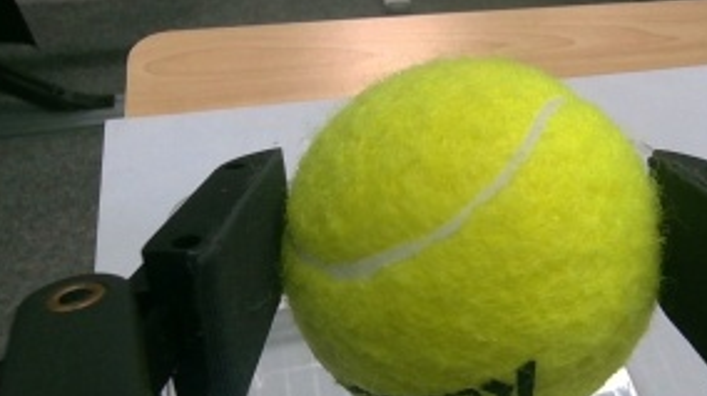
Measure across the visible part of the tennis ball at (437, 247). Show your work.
Real span ≈ 6.7 cm
Endpoints: (282, 247), (658, 247)
Span in pixels = 658 - 282 = 376 px
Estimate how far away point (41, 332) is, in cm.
6.6
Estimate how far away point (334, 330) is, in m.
0.090
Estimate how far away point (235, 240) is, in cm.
8.3
